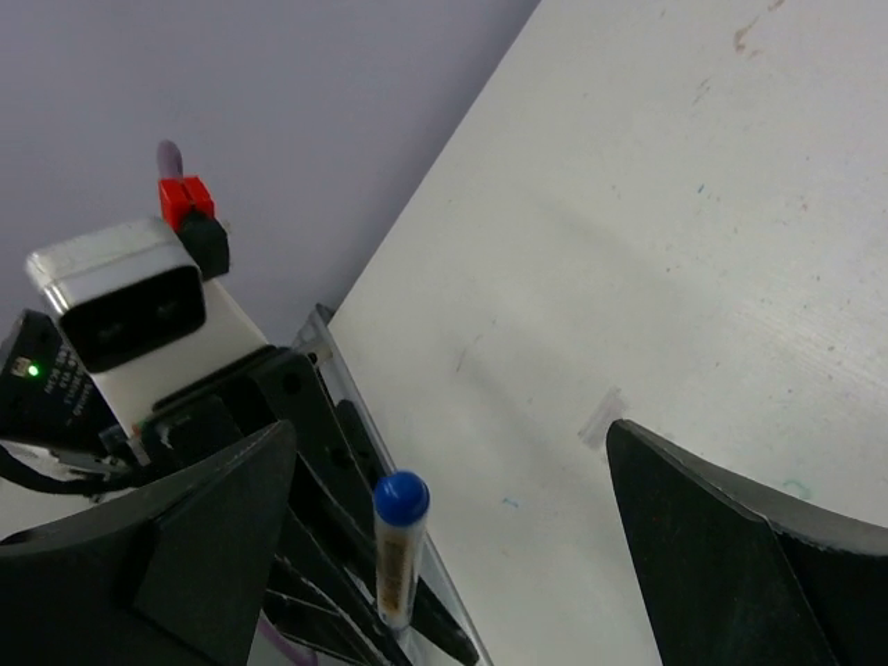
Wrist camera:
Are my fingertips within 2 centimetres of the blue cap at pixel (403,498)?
No
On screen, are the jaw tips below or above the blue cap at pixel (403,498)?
Above
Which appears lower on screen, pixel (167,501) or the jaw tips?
Pixel (167,501)
